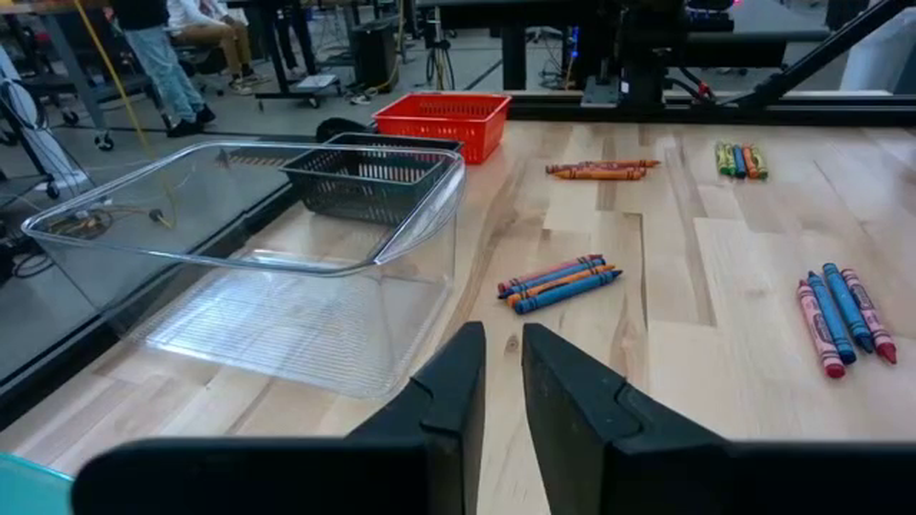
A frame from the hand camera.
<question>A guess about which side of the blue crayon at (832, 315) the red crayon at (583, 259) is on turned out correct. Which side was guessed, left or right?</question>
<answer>left</answer>
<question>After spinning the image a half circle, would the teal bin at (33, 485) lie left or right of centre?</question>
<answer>right</answer>
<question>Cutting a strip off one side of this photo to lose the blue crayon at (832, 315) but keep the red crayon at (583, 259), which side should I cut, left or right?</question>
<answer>right</answer>
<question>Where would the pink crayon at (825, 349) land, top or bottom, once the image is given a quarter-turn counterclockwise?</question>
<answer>top</answer>
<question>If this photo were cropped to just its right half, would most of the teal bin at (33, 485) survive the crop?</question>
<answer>no</answer>
